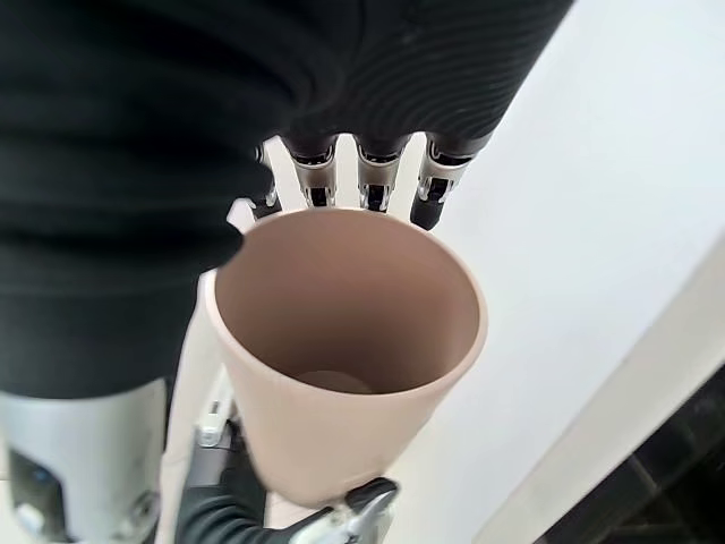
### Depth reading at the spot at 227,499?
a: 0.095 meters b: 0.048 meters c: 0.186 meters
c: 0.186 meters

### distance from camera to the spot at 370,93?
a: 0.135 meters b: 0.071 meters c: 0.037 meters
b: 0.071 meters

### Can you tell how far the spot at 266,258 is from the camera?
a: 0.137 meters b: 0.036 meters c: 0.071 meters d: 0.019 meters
a: 0.137 meters

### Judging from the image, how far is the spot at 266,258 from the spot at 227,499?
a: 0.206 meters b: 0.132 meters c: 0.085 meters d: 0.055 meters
b: 0.132 meters

